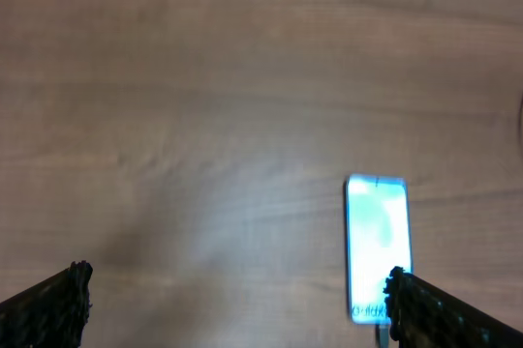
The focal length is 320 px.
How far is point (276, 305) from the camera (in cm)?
33.2
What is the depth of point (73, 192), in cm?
32.9
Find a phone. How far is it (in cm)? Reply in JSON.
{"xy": [378, 246], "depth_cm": 35.4}
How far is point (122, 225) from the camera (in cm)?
32.9
